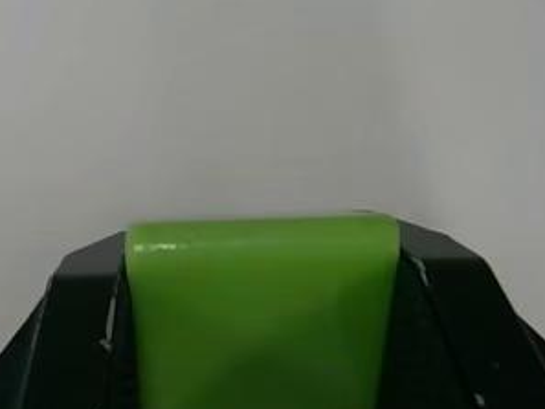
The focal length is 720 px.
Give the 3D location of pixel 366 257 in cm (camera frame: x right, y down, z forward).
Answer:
(1.0, 0.6, 7.9)

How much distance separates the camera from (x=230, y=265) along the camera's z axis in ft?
0.255

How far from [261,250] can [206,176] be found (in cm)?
7.0

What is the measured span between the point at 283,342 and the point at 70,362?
26 mm

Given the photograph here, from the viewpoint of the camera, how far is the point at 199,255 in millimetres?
78

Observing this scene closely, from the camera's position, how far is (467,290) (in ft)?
0.238

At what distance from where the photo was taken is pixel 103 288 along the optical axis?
7.2 cm

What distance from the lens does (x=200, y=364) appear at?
0.267 feet

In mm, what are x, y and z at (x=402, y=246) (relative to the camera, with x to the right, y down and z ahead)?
(14, 4, 80)

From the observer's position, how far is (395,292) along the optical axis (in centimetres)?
8.0

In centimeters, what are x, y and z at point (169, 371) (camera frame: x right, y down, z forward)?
(-1.2, 1.9, 8.2)

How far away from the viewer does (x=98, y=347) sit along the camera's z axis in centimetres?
6.5

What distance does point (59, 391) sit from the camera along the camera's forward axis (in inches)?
2.41

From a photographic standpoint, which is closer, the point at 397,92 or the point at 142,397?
the point at 142,397

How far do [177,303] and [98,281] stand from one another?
10 mm

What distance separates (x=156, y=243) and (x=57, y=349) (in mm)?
18

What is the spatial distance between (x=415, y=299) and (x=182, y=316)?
2.5 centimetres

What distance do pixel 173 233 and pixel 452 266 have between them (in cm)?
2.9

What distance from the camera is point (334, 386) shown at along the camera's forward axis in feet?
0.275
